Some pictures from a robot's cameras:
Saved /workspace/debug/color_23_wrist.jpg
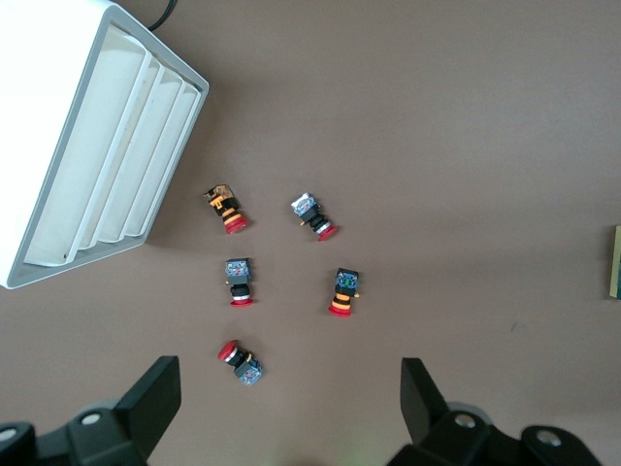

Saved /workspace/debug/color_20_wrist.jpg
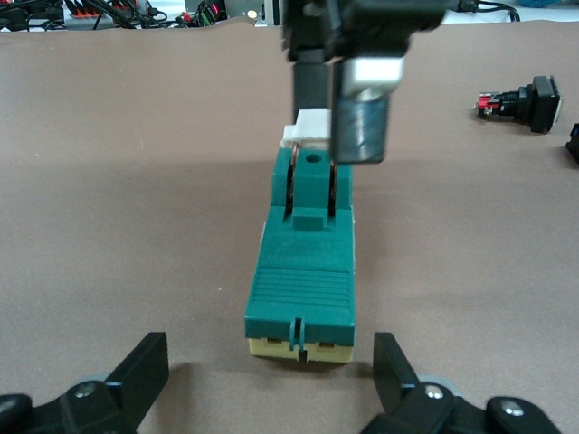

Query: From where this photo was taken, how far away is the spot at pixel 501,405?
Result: About 9.7 centimeters
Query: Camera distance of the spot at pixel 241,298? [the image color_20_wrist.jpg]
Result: About 17.9 centimeters
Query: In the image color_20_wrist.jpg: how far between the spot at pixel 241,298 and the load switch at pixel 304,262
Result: About 4.4 centimeters
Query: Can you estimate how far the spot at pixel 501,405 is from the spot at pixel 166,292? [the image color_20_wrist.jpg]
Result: About 15.2 centimeters
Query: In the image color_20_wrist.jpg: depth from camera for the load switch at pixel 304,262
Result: About 15.6 centimeters
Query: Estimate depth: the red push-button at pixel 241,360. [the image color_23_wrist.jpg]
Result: About 64.9 centimeters
